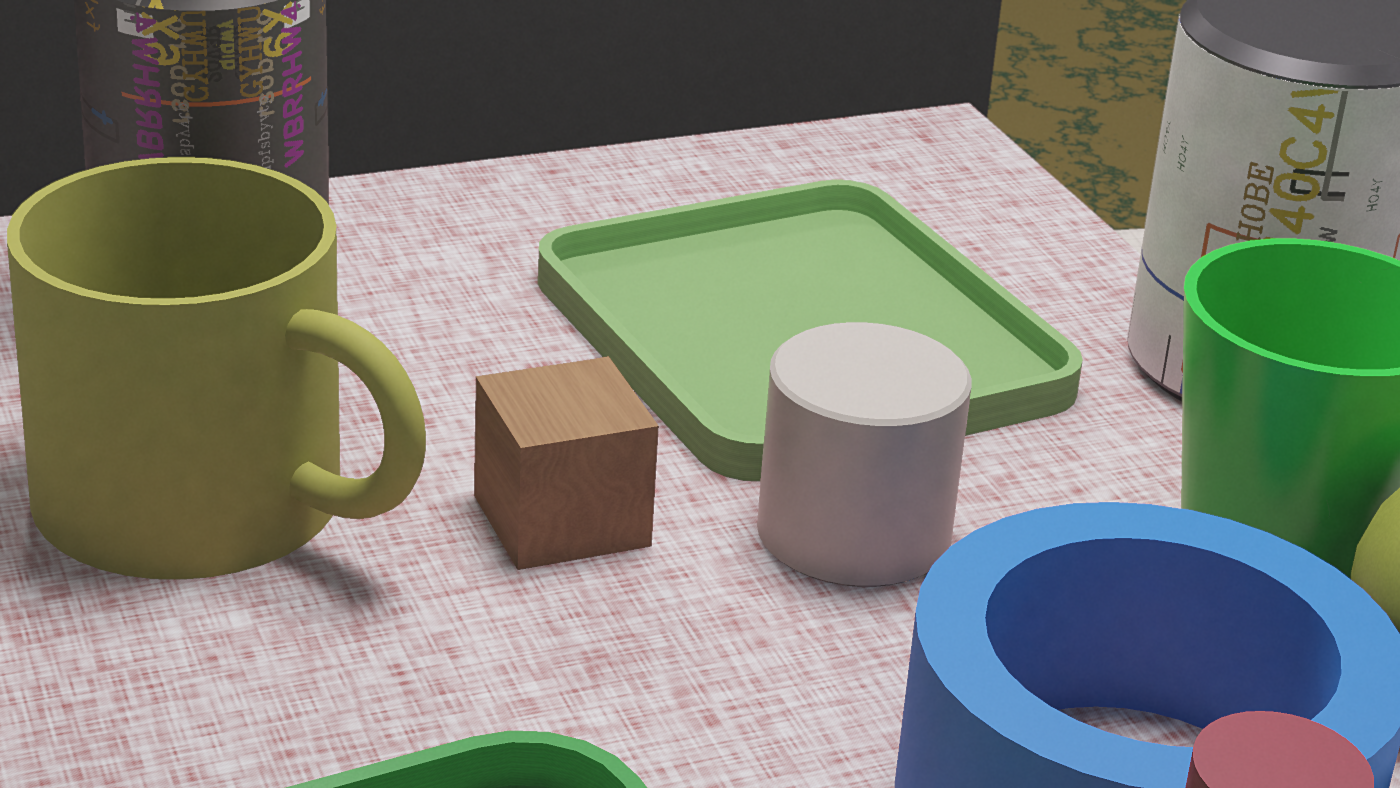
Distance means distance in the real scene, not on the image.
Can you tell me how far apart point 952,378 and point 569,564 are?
107 mm

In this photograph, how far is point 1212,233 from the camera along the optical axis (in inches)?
27.77

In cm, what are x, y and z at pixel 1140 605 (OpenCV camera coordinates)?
(10.2, 4.9, 59.6)

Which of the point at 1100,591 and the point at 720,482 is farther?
the point at 720,482

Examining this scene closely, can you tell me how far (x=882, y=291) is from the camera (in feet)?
2.554

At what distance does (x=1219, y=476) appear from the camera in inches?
25.09

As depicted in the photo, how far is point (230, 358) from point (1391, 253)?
31.7 centimetres

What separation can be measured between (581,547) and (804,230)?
0.638 feet

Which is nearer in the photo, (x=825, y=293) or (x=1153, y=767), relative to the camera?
(x=1153, y=767)

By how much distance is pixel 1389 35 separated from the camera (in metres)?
0.693

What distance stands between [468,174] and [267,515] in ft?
0.750

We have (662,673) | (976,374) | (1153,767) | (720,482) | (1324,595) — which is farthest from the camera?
(976,374)

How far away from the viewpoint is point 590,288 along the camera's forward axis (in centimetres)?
77.0

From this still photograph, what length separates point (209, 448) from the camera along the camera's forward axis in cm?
61.7

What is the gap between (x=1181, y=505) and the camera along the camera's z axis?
66.6cm

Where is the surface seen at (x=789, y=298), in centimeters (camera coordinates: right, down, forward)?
(2.7, -2.9, 77.1)

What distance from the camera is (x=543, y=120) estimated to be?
42.17 inches
